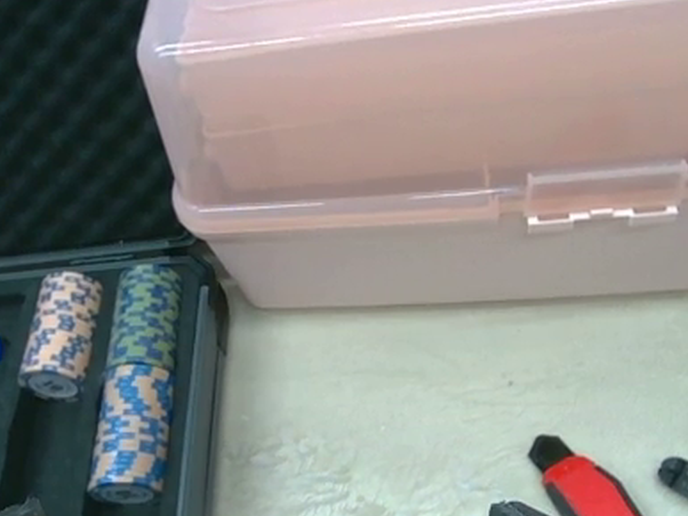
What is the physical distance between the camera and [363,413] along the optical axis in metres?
0.453

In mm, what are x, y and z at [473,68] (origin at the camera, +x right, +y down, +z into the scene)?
(54, -80, 342)

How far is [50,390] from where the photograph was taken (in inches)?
17.13

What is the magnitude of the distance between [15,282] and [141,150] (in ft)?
0.386

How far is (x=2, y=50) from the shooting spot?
1.554ft

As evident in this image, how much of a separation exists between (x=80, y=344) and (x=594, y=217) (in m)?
0.286

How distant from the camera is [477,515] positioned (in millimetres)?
410

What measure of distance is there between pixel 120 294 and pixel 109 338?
1.07 inches

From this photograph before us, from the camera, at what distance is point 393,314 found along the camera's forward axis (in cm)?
49.0

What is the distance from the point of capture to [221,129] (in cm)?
36.7

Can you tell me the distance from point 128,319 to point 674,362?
31.0 cm

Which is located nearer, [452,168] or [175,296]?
[452,168]

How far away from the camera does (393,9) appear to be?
0.334 metres

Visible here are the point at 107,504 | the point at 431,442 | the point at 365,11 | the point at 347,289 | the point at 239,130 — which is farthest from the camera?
the point at 347,289

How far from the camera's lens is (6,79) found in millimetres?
478

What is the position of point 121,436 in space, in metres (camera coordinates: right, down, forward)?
(-0.116, 0.093, 0.387)

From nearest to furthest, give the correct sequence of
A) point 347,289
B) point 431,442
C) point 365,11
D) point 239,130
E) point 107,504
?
point 365,11 < point 239,130 < point 107,504 < point 431,442 < point 347,289

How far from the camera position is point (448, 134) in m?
0.368

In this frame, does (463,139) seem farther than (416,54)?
Yes

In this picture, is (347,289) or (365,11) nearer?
(365,11)

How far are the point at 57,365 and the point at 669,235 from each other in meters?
0.336

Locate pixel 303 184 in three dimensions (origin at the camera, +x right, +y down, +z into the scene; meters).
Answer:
(-0.022, -0.036, 0.392)

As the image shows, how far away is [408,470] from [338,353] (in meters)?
0.087
